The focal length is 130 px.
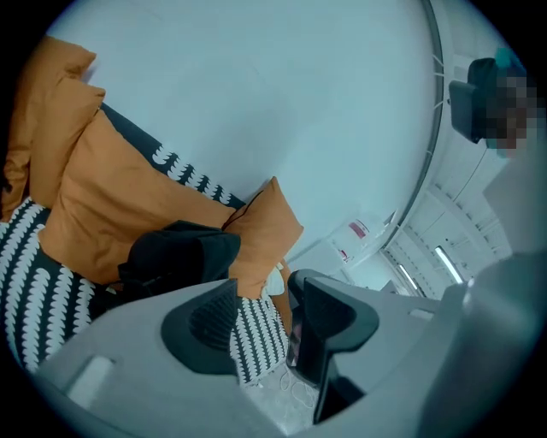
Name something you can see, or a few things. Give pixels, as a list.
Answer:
- backpack (179, 257)

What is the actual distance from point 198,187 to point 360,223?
1.292 meters

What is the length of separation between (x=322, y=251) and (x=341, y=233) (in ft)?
0.850

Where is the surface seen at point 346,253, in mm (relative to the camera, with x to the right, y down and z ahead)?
(698, 343, 1116)

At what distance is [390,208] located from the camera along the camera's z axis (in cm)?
166.0

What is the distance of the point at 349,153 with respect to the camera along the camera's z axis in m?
0.669

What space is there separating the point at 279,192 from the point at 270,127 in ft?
0.918

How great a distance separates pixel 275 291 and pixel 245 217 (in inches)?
19.33

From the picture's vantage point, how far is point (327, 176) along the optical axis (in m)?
0.731

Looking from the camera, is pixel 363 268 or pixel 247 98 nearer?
pixel 247 98

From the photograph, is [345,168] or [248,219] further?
[345,168]

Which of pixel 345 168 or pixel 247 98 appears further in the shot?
pixel 345 168

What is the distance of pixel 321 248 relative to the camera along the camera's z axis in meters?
1.187

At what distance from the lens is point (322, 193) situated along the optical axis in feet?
2.662

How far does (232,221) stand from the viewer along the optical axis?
53.0 cm

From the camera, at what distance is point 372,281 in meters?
3.900

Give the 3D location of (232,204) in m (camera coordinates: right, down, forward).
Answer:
(-0.182, -0.057, 0.545)

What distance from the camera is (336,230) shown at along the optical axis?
4.048ft
